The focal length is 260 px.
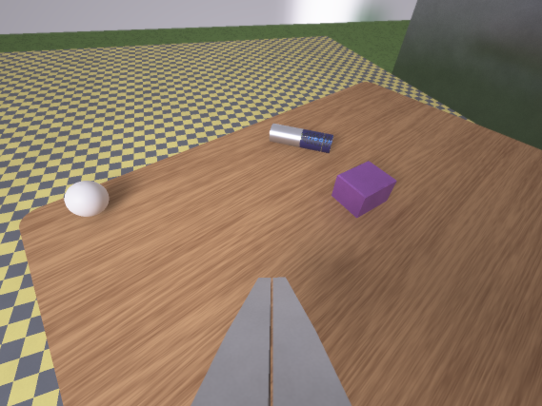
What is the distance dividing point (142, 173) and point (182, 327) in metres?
0.16

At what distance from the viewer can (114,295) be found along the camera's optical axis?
6.92 inches

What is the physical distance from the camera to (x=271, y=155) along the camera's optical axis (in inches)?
11.26

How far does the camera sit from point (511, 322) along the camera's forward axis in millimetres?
170

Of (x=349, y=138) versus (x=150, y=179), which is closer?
(x=150, y=179)

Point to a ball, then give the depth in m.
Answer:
(87, 198), 0.201 m

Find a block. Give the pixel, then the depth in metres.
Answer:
(363, 188), 0.214 metres

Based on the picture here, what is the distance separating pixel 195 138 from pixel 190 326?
0.21 meters

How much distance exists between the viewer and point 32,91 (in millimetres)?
372

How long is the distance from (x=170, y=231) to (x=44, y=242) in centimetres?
9.1

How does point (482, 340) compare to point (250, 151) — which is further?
point (250, 151)

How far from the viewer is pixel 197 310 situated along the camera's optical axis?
0.559 ft

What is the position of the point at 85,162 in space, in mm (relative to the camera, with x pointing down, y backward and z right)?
(-43, -271, -191)

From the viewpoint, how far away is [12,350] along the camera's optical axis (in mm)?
155

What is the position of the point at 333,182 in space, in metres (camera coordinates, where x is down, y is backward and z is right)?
(-0.021, -0.259, 0.064)

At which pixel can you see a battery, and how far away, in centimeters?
[301, 138], 28.2 centimeters

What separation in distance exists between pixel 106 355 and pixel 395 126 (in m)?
0.37

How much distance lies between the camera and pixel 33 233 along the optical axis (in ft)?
0.68

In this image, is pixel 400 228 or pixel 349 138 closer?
pixel 400 228

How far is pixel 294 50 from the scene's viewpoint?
546mm
